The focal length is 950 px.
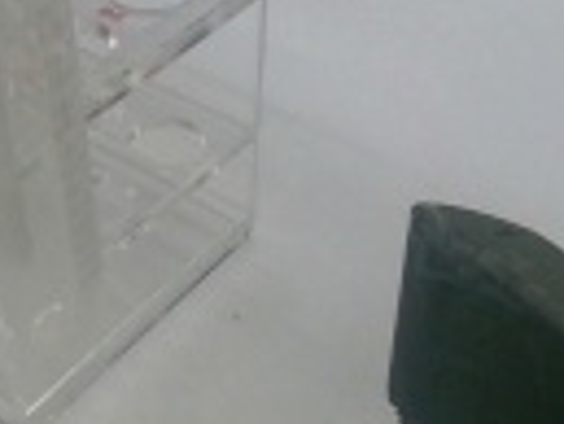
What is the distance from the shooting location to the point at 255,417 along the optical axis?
7.96 inches

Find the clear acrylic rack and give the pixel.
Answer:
[10,198]

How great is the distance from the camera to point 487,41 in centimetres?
30.6

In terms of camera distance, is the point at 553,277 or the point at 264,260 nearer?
the point at 553,277

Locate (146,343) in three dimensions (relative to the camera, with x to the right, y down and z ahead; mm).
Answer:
(-31, 30, 214)

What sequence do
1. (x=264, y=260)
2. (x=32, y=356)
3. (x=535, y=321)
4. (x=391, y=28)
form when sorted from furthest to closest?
(x=391, y=28) → (x=264, y=260) → (x=32, y=356) → (x=535, y=321)

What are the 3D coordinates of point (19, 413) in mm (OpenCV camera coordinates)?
(-56, 43, 196)

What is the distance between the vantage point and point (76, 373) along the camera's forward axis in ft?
0.673

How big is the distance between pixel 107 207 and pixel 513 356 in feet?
0.405

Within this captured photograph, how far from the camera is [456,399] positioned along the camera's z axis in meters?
0.096

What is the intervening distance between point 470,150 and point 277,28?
0.075m

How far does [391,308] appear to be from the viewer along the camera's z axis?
0.227 m

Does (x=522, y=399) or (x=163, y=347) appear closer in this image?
(x=522, y=399)

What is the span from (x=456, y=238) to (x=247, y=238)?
0.145 meters

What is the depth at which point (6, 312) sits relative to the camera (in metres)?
0.167

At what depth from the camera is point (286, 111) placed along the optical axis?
27.7 cm

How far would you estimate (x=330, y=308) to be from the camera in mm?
226
